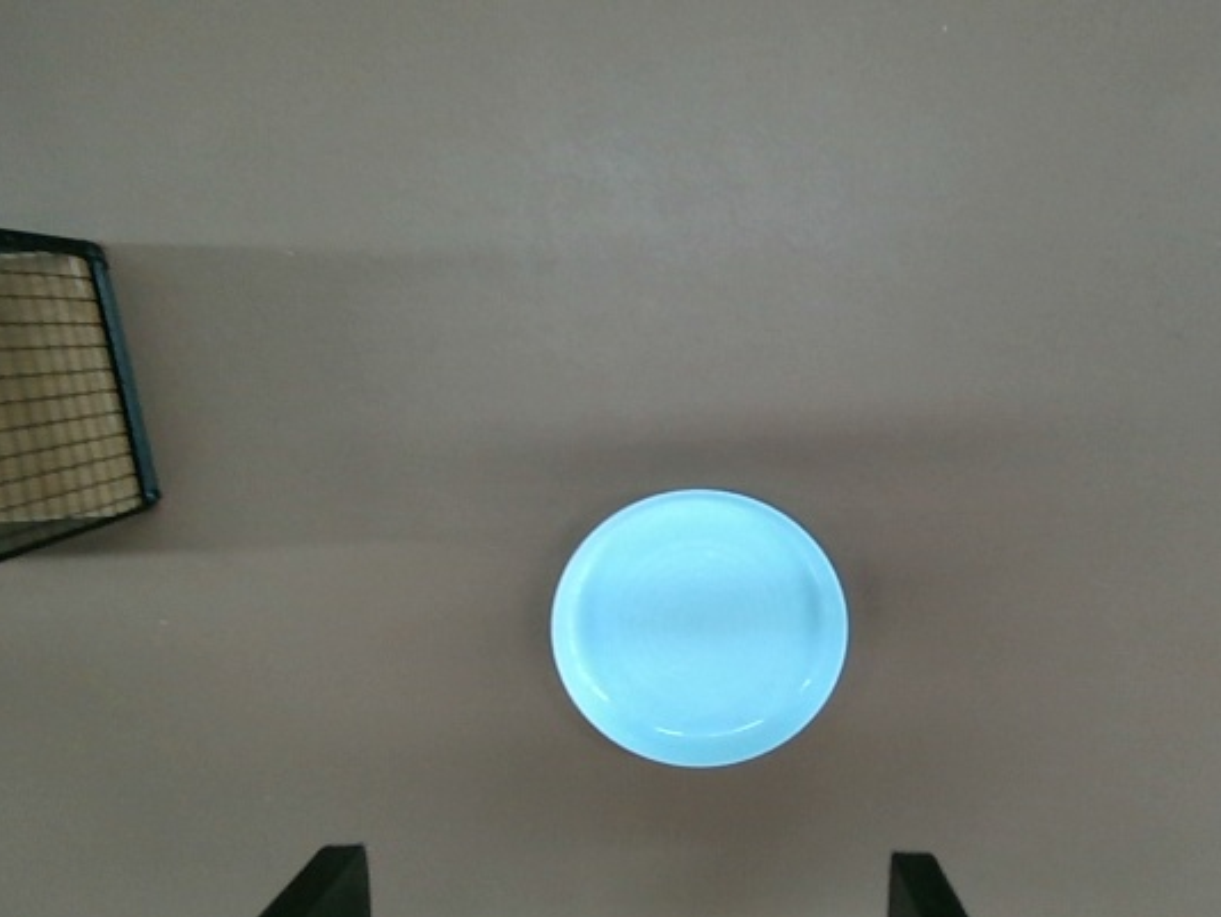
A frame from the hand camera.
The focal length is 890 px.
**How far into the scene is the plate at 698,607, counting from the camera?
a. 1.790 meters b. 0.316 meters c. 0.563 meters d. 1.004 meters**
c.

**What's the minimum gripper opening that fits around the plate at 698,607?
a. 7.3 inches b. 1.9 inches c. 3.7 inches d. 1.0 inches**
a.

